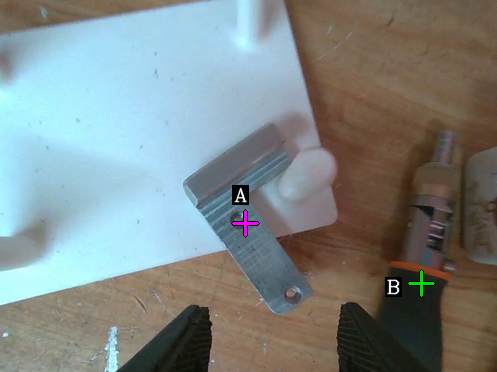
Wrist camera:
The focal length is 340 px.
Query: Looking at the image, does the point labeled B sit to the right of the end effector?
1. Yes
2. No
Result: 1
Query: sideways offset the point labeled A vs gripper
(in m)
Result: Left by 0.014 metres.
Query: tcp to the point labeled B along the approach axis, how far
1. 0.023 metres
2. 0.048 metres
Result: 2
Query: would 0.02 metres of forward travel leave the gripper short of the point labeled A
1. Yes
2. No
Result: 1
